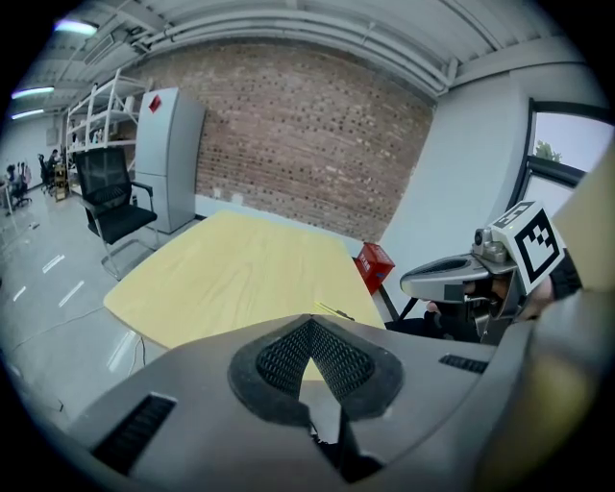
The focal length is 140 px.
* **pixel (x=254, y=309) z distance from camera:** 0.25 m
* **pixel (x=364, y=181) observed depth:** 1.57 m
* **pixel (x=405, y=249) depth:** 1.46 m
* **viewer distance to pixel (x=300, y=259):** 0.45 m
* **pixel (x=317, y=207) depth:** 1.72 m
